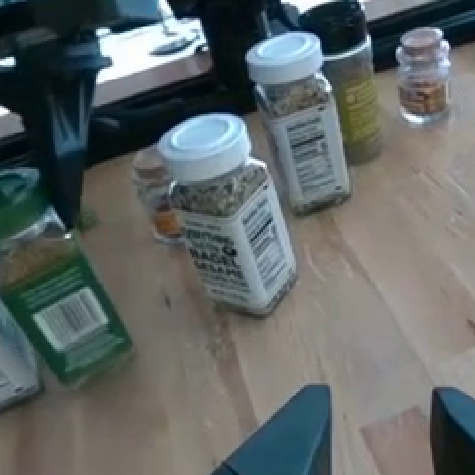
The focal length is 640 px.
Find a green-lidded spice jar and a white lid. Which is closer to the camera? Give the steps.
Green-lidded spice jar: pixel (4, 220), depth: about 27.4 cm
White lid: pixel (283, 57), depth: about 36.8 cm
Comparison: 27.4 < 36.8
Closer to the camera: green-lidded spice jar
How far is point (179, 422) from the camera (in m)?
0.323
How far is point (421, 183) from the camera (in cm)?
43.8
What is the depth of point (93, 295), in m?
0.311
